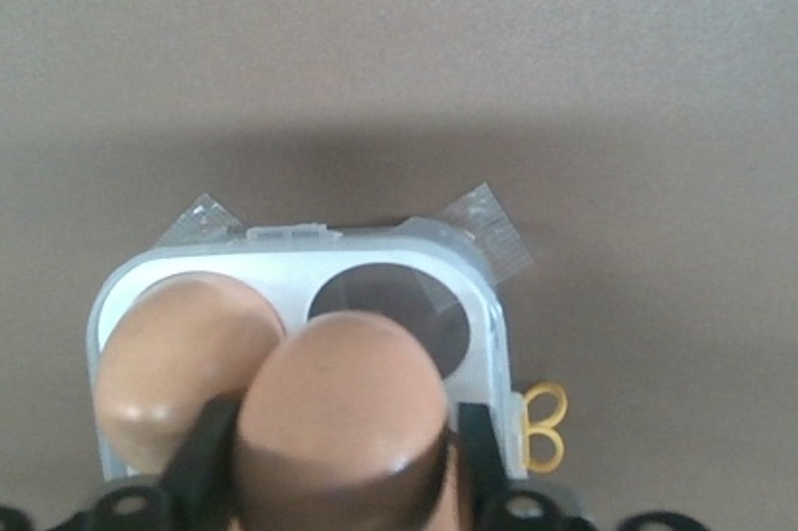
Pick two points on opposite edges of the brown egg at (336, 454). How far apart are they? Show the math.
True span ≈ 3.8 cm
Edge pixels: (234, 454), (443, 454)
Apparent span = 443 − 234 = 209 px
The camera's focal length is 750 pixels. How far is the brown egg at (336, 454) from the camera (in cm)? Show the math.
Depth = focal length × true span / apparent span = 750 × 3.8 / 209 = 13.6 cm
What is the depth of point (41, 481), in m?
0.235
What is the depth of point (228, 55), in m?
0.206
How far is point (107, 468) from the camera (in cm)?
17.9
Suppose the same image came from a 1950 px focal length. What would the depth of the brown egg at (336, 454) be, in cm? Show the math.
Depth = focal length × true span / apparent span = 1950 × 3.8 / 209 = 35.5 cm
